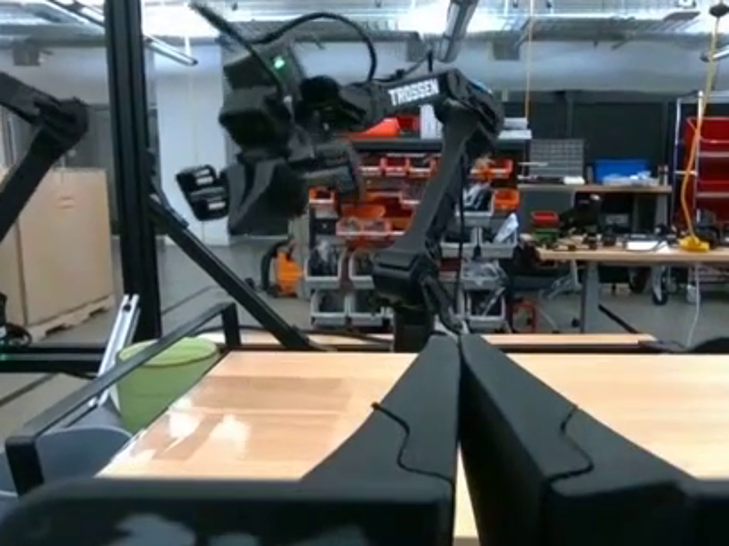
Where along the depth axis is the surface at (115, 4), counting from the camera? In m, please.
0.752 meters.

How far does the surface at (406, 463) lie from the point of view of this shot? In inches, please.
2.4 inches.

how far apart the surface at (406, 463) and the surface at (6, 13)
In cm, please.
529.8 centimeters.

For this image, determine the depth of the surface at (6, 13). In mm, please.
4268 millimeters.

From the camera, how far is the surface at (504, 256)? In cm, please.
247.4 centimeters.

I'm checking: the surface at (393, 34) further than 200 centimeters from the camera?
Yes.

